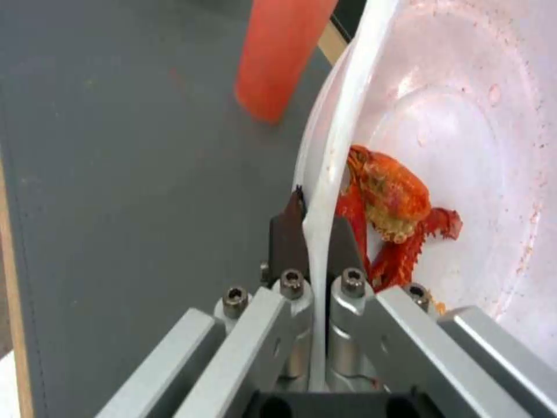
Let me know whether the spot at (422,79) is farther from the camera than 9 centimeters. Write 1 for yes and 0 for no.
1
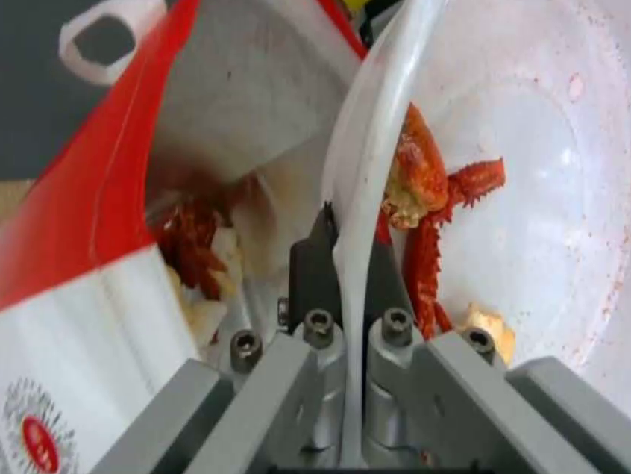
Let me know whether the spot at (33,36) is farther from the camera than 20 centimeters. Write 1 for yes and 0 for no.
1
